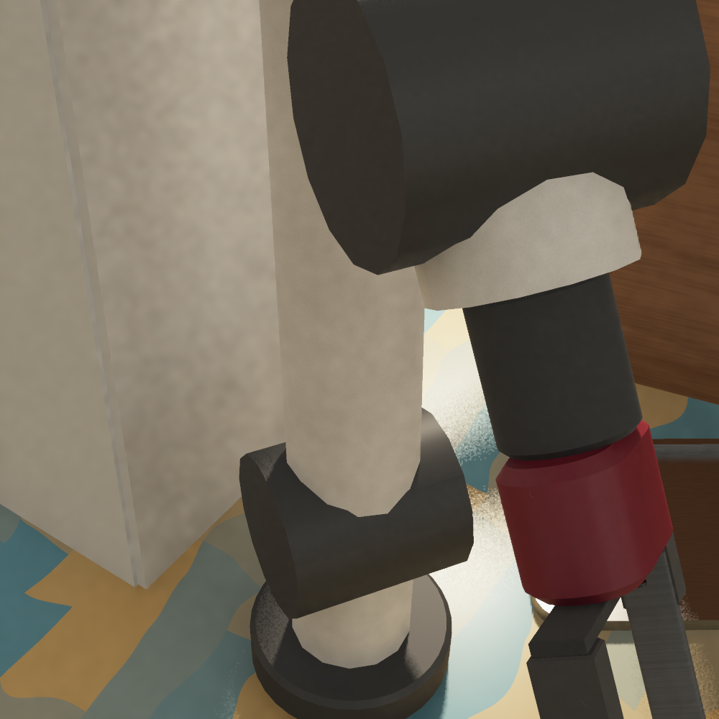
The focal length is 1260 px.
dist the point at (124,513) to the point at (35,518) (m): 0.122
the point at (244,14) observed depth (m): 0.753
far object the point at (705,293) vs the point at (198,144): point at (705,293)
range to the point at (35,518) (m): 0.967
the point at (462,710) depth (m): 0.860
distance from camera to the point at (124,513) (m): 0.880
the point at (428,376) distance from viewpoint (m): 1.110
